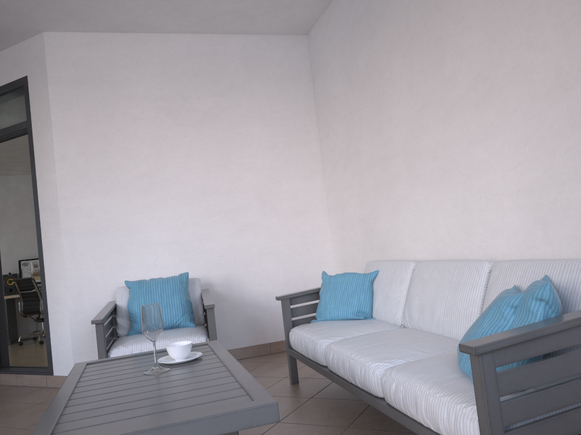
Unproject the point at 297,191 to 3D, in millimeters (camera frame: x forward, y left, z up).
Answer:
(4627, -60, 237)

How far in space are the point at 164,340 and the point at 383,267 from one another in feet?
5.09

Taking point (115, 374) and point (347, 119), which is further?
point (347, 119)

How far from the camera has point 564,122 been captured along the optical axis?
2064 mm

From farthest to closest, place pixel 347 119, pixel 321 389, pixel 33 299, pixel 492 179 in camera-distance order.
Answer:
pixel 33 299 > pixel 347 119 > pixel 321 389 > pixel 492 179

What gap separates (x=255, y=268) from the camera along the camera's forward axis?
4454 mm

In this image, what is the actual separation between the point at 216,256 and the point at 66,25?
2.24 meters

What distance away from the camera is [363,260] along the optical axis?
4.05 m

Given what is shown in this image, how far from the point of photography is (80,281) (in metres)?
4.04

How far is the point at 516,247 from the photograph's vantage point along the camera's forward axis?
2399 millimetres

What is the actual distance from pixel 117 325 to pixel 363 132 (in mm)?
2388

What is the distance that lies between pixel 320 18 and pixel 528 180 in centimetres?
279

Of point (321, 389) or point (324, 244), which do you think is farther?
point (324, 244)

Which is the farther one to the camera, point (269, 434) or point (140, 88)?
point (140, 88)

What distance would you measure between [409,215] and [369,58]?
1.21 metres

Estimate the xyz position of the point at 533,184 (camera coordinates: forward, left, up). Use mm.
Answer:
(2256, -1090, 146)

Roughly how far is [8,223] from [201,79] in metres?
5.57

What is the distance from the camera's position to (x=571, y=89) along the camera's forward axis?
2.02m

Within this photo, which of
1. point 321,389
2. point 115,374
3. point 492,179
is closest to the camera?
point 115,374

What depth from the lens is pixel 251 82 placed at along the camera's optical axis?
4591mm

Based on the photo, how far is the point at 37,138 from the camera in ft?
13.7

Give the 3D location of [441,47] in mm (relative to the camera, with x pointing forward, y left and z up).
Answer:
(2807, -843, 948)

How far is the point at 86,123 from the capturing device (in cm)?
416
